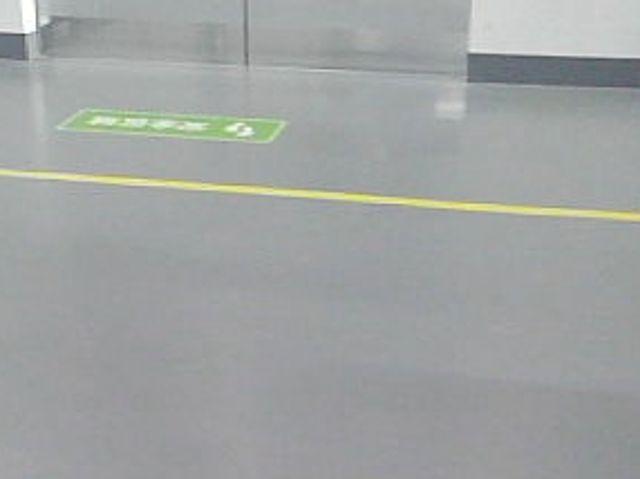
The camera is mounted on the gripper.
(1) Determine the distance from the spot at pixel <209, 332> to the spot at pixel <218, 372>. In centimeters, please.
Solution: 18.0 centimeters
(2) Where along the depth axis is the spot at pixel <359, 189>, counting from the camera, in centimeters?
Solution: 311.4 centimeters
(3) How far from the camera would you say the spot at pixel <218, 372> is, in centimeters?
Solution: 210.3 centimeters
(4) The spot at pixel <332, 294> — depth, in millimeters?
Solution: 2446 millimeters
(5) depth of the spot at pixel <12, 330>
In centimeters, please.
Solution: 226.9 centimeters
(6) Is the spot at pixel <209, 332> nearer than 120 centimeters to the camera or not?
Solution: no
